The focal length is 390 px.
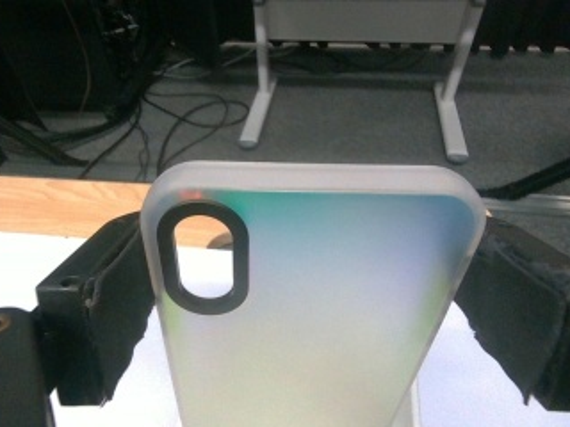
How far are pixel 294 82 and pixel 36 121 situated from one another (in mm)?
1072

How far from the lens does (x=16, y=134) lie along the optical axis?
129.8 centimetres

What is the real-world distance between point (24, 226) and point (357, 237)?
418 mm

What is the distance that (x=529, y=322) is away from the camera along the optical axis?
73 mm

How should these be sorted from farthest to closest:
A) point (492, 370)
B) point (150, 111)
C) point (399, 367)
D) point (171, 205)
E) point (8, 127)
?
point (150, 111) → point (8, 127) → point (492, 370) → point (399, 367) → point (171, 205)

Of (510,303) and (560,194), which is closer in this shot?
(510,303)

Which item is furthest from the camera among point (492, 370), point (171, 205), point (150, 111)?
point (150, 111)

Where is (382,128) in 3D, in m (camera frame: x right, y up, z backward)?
(0.377, 0.332, -1.535)

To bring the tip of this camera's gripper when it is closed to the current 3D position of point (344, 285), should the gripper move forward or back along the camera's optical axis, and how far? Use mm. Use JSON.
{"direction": "back", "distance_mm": 29}

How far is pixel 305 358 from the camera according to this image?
9.5cm

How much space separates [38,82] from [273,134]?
87.2cm

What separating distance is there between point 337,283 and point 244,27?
6.541ft

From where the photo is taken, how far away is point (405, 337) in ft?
0.303

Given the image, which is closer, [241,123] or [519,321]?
[519,321]

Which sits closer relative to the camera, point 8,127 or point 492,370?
point 492,370

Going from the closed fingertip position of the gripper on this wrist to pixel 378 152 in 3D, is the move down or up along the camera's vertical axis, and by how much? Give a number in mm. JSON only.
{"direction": "up", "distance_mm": 233}

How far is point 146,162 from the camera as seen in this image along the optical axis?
1426 millimetres

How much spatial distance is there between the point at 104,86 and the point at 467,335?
151.9 centimetres

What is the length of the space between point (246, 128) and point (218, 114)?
0.698 feet

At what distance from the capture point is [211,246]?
362 millimetres

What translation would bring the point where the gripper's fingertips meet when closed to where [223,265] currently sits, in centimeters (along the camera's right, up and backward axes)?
(-5.5, -3.8, -21.4)

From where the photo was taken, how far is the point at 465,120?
156.7 cm

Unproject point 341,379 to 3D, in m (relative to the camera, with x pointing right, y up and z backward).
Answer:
(0.014, -0.043, -0.101)

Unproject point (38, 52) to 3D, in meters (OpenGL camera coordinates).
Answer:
(-0.817, 0.535, -1.229)

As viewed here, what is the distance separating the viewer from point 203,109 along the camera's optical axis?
5.422 feet

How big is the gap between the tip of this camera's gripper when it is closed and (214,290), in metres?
0.213

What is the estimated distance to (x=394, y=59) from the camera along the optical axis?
190.3 cm
